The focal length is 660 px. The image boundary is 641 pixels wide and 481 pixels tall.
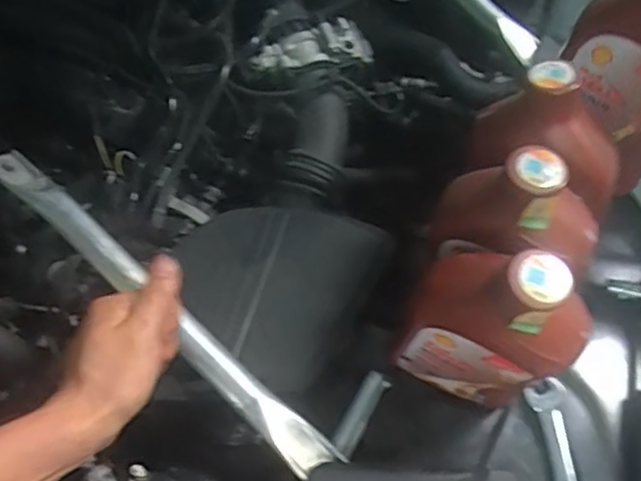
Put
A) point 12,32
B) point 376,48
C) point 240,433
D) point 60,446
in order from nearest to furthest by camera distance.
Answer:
point 60,446
point 240,433
point 12,32
point 376,48

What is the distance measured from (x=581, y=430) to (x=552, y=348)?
18.1cm

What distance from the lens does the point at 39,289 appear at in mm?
673

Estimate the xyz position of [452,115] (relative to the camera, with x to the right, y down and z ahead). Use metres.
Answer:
(0.199, -0.187, 0.997)

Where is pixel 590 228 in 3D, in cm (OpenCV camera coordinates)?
(18.9, -0.8, 46.6)

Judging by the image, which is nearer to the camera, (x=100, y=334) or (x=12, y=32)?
(x=100, y=334)

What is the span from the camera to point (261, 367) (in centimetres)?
59.3

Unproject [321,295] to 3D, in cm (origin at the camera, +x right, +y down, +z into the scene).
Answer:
(0.1, 5.3, 63.5)

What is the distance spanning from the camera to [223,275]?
64.1 centimetres

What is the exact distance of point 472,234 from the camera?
0.487 m

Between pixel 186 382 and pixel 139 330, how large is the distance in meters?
0.139

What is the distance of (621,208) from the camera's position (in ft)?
2.177

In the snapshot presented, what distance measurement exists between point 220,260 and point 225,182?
0.175 metres

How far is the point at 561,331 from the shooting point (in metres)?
0.431

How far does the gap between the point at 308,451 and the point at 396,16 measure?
625mm

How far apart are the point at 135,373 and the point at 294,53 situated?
0.482 m

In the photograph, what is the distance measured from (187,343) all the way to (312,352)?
0.130m

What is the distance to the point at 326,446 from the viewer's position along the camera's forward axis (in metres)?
0.549

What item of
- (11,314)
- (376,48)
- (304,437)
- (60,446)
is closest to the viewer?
(60,446)

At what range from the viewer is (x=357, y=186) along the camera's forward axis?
90.6 cm

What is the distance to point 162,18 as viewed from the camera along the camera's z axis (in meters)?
0.772

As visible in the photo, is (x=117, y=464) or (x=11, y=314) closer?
(x=117, y=464)

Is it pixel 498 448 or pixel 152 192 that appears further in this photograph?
pixel 152 192
